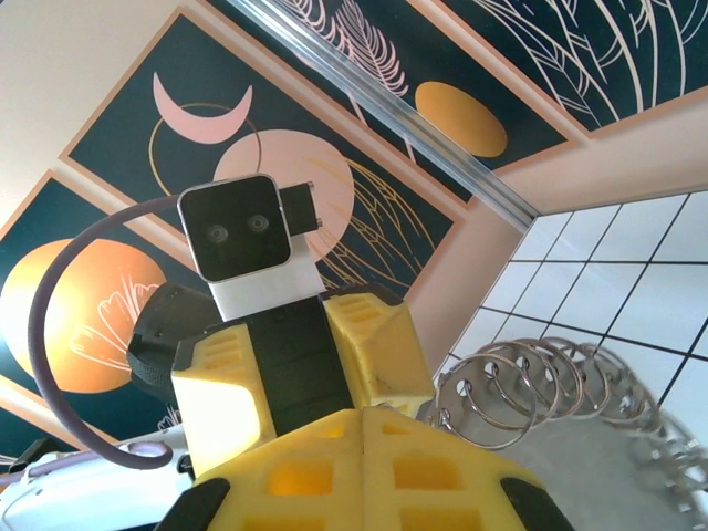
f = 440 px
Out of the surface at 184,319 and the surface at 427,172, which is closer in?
surface at 184,319
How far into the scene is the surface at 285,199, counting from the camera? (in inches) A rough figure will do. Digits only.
8
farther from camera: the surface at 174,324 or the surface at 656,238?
surface at 656,238
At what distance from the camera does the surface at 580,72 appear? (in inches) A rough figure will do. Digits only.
19
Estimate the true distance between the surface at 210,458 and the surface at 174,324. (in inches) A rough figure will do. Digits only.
6
